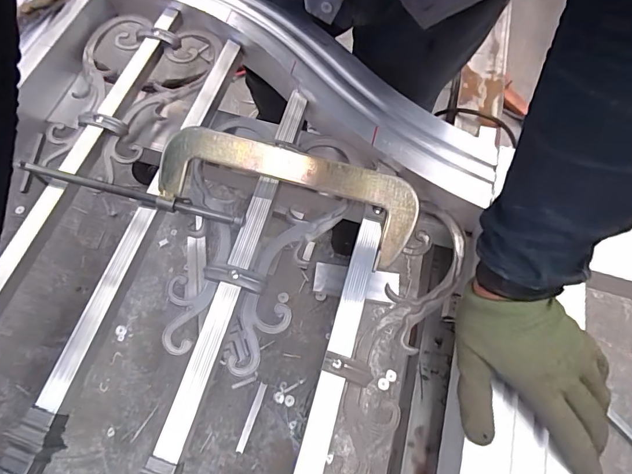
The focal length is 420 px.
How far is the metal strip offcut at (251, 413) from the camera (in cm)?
95.1
